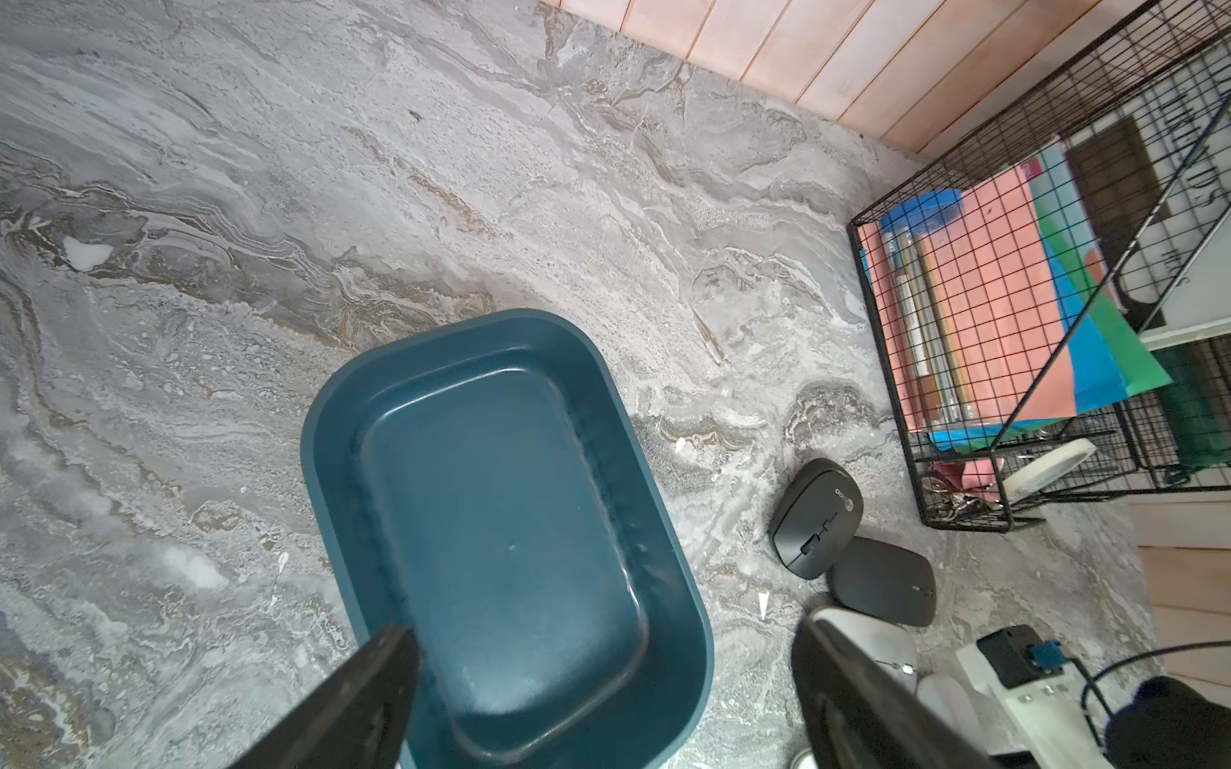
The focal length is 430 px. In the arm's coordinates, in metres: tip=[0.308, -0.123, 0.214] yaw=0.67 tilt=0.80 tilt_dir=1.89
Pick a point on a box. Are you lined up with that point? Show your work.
Box: at (500, 519)
Spot straight below the gripper: (501, 561)
Gap right in the picture ~ -0.002 m
Gap up in the picture ~ 0.025 m
Picture right, in the arm's axes = (cos(yaw), sin(yaw)) = (cos(0.67), sin(0.67)) = (0.784, 0.621)
Picture up, in the arm's axes = (-sin(yaw), cos(yaw)) = (-0.621, 0.784)
Move = gap right * picture right + gap up * picture up = -0.002 * (0.784, 0.621) + 0.025 * (-0.621, 0.784) = (-0.017, 0.018) m
Goal = tip + move = (0.308, -0.123) + (-0.017, 0.018) = (0.291, -0.105) m
Length of the move = sqrt((-0.017)**2 + 0.018**2) = 0.025 m
Lined up (within 0.02 m)? 0.025 >= 0.02, so no
